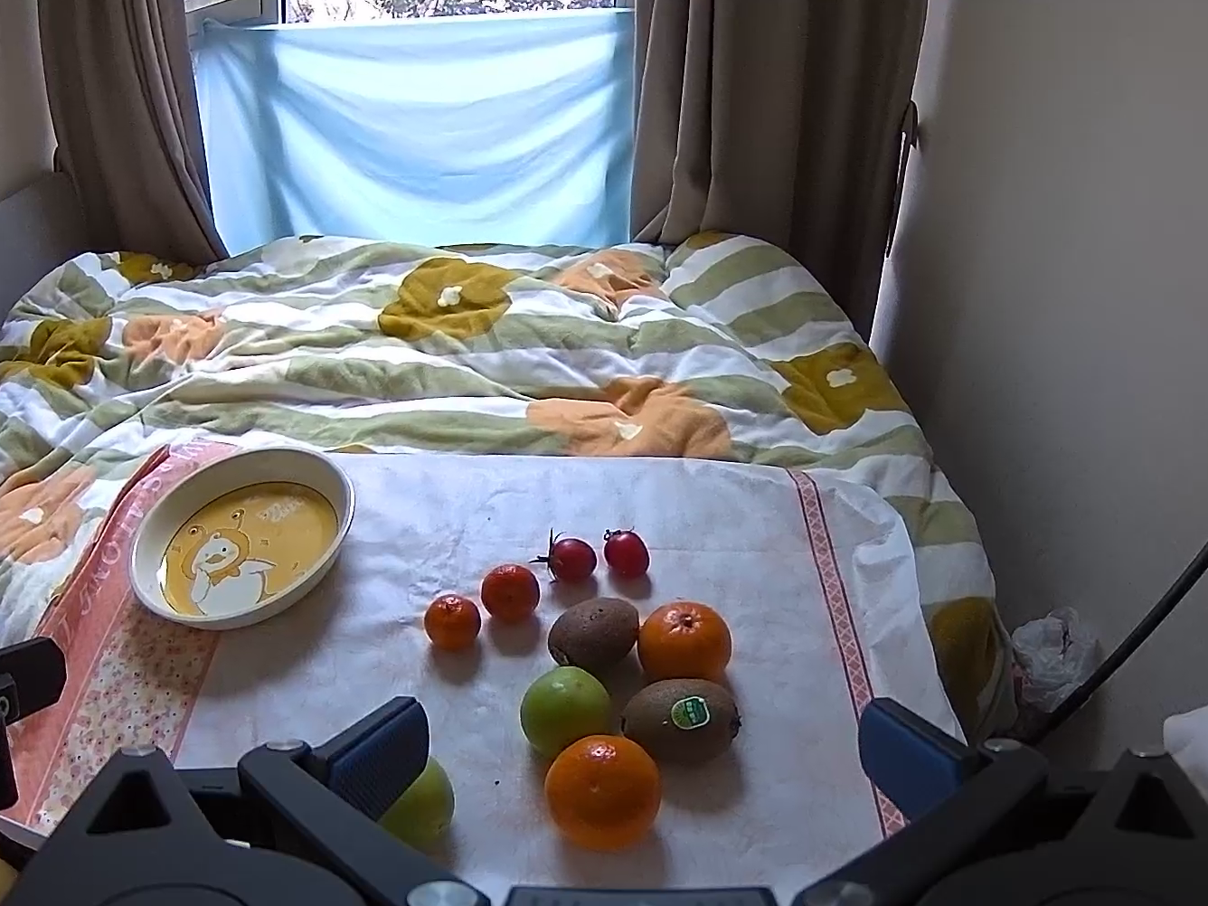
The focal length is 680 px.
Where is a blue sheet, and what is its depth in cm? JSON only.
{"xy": [445, 128], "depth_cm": 138.8}
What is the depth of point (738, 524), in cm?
54.6
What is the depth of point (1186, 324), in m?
0.58
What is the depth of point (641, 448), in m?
0.89
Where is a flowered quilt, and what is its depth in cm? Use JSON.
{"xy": [711, 344], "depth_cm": 104.8}
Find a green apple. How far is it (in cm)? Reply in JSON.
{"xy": [565, 708], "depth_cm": 36.9}
